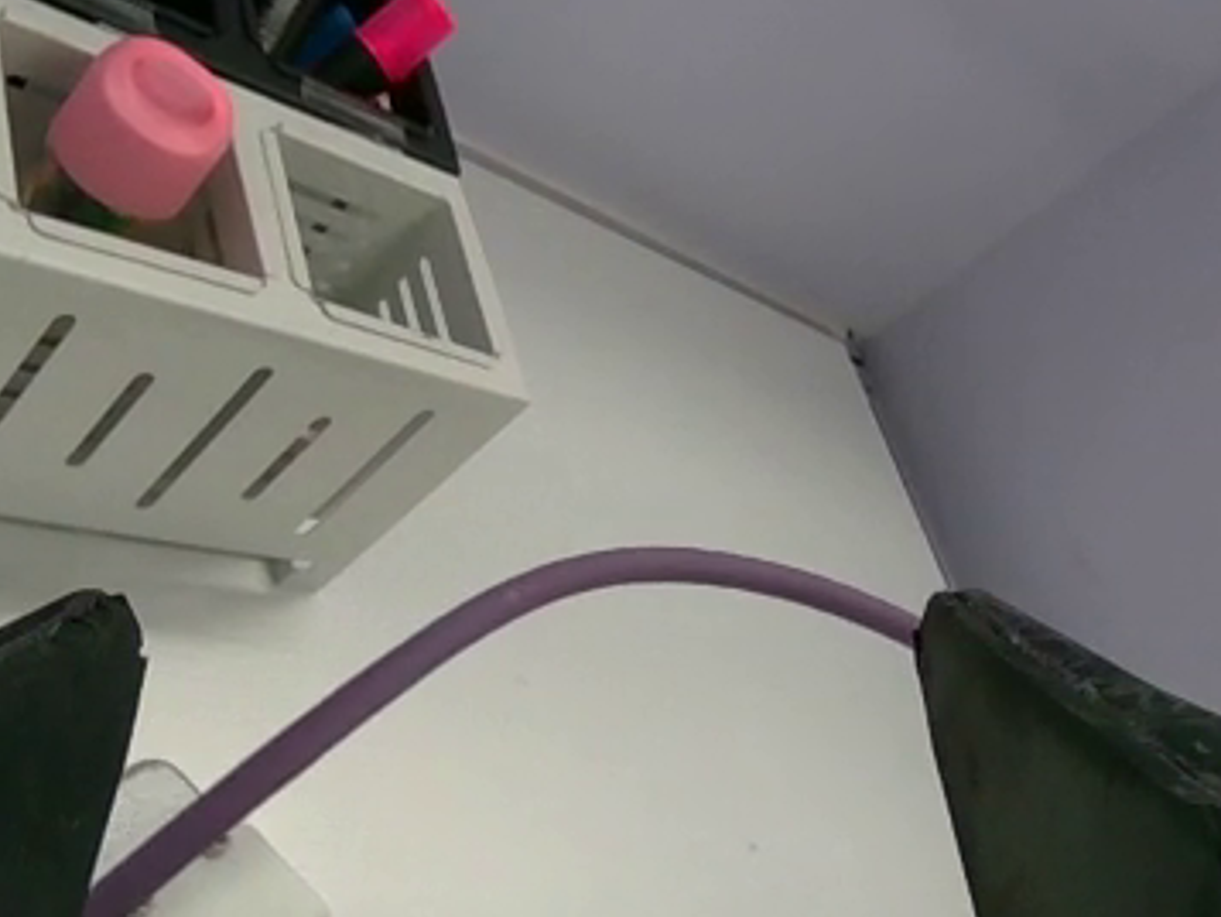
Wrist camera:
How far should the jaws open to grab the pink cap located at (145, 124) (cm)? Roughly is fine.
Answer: roughly 4 cm
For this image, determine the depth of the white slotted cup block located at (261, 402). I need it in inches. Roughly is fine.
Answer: roughly 16 in
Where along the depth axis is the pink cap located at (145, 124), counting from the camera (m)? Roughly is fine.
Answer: roughly 0.36 m
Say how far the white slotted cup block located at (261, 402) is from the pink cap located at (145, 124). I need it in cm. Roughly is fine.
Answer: roughly 9 cm
